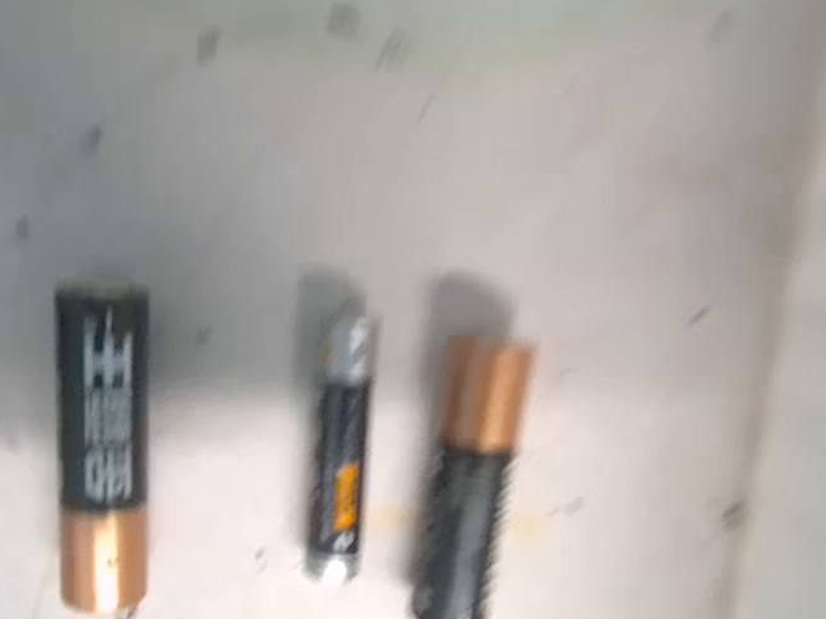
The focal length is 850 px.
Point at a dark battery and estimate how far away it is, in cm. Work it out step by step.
Location: (100, 312)
Edge pixels: (101, 284), (107, 611)
Size in pixels = √((107 - 101)² + (611 - 284)²) = 327 px
Actual size ≈ 4.8 cm
Depth = focal length × actual size / size in pixels = 850 × 4.8 / 327 = 12.5 cm
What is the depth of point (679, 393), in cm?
14.9
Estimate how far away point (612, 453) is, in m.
0.15
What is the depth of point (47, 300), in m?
0.13
